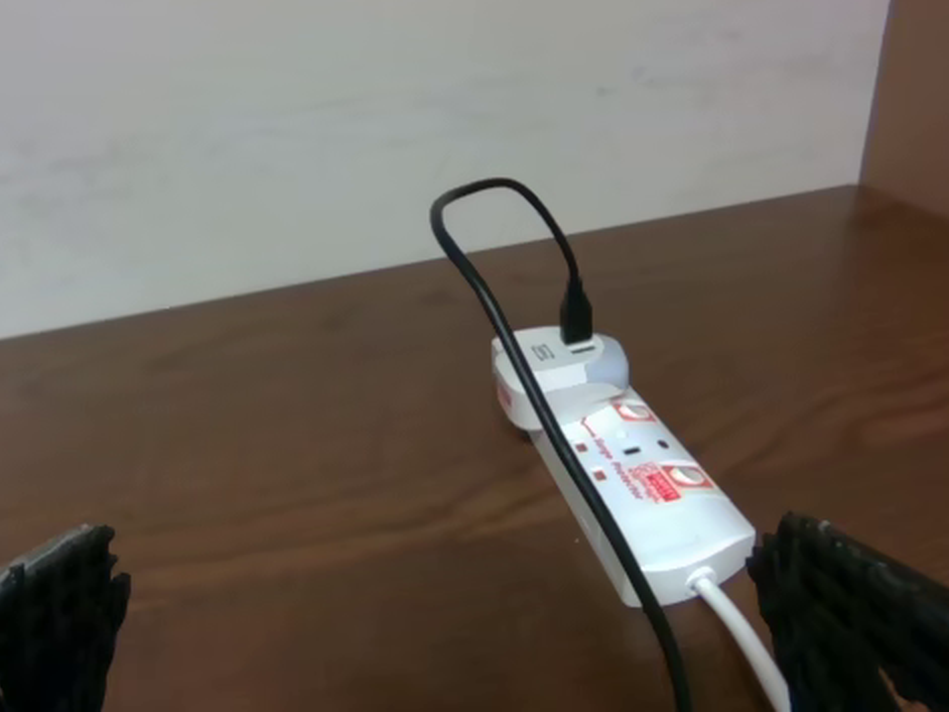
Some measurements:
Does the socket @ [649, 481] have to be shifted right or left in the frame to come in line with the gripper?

left

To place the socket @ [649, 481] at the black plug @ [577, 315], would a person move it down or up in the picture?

up

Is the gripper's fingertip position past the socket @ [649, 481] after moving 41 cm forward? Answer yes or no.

Yes

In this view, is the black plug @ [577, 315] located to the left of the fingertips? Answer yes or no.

No

